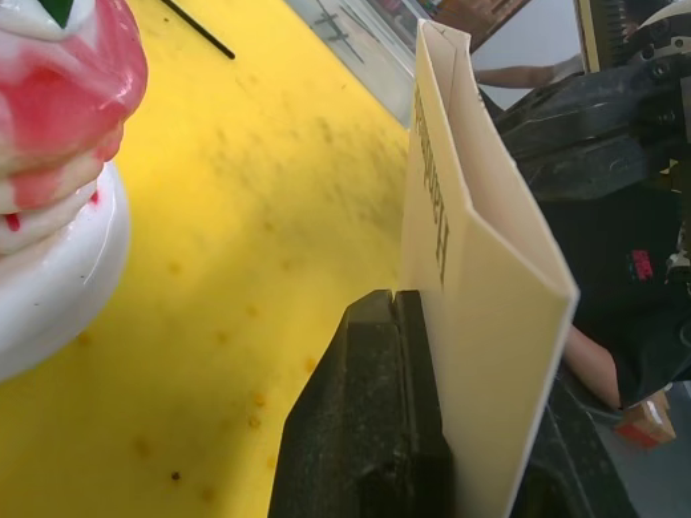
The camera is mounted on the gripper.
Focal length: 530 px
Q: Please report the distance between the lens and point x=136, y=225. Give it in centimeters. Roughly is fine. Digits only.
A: 18
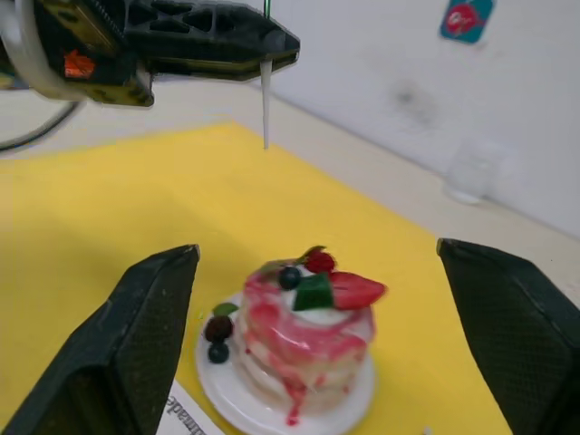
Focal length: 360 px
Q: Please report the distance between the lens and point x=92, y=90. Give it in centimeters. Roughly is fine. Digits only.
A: 15
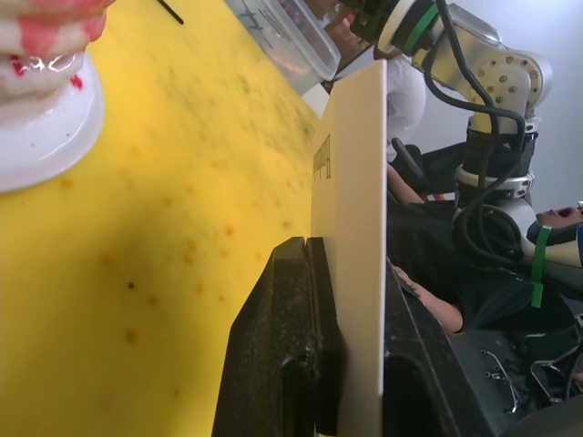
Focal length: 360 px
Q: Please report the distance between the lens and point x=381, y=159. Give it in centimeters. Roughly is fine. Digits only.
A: 6
